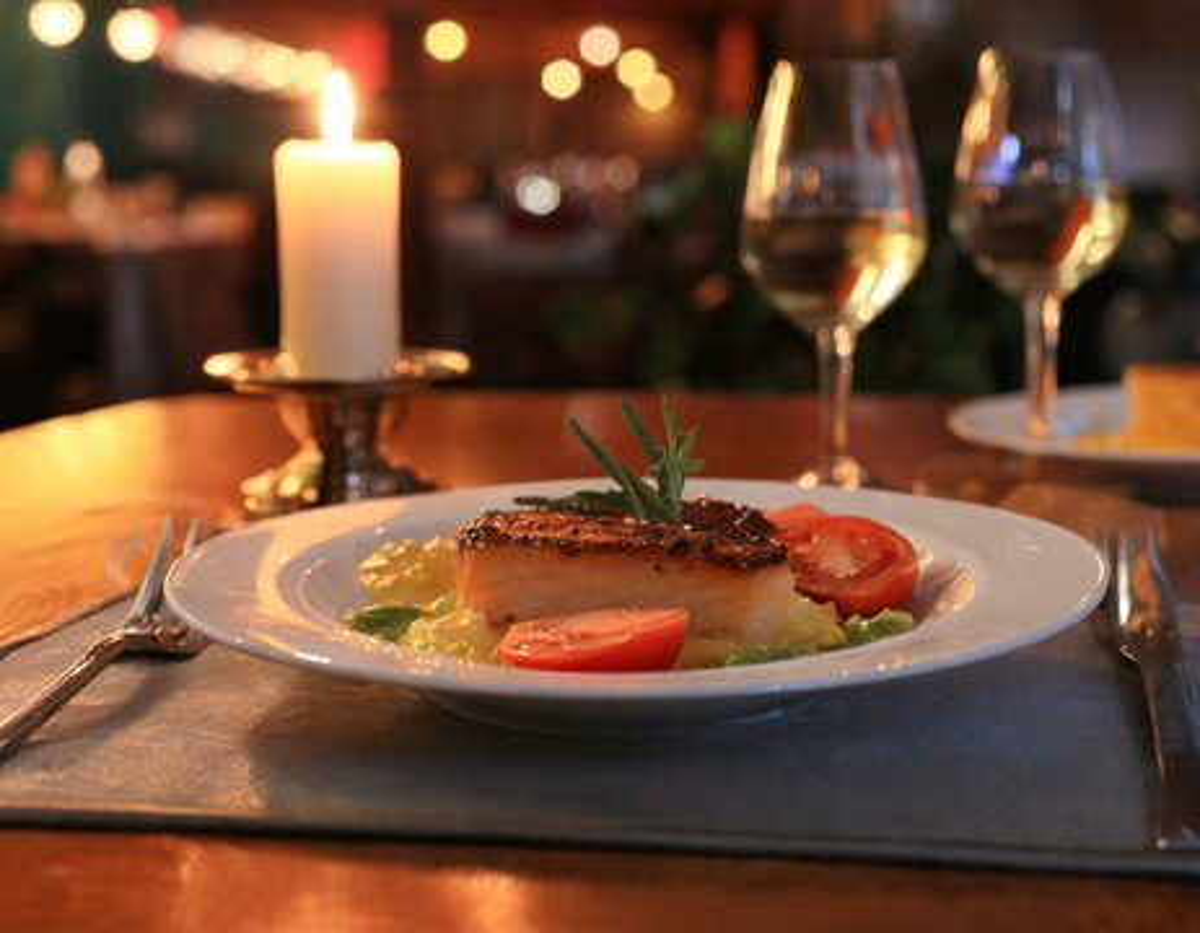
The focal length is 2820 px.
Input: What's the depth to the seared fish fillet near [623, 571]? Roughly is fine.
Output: about 0.9 m
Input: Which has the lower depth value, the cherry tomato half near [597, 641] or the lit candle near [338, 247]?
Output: the cherry tomato half
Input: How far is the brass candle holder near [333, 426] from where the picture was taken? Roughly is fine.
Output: about 1.3 m
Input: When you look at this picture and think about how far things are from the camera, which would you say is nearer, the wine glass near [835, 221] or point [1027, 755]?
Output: point [1027, 755]
